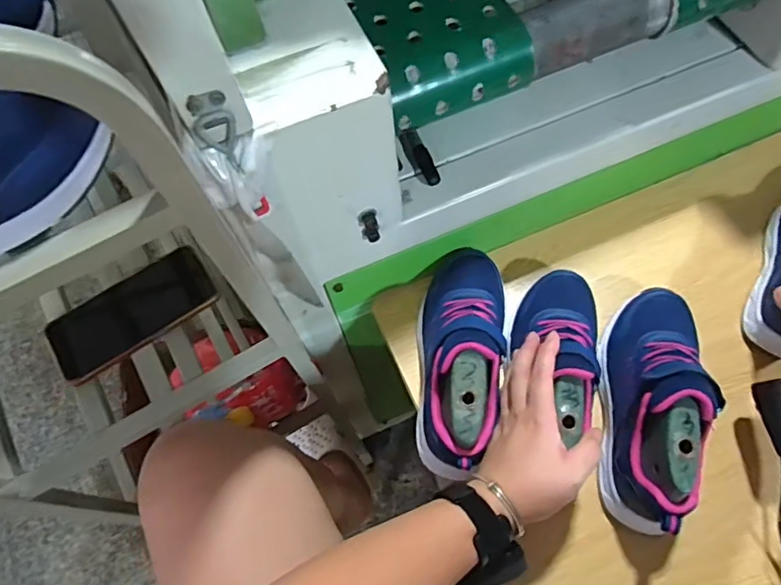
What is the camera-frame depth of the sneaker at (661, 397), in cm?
52.3
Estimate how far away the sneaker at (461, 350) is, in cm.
54.8
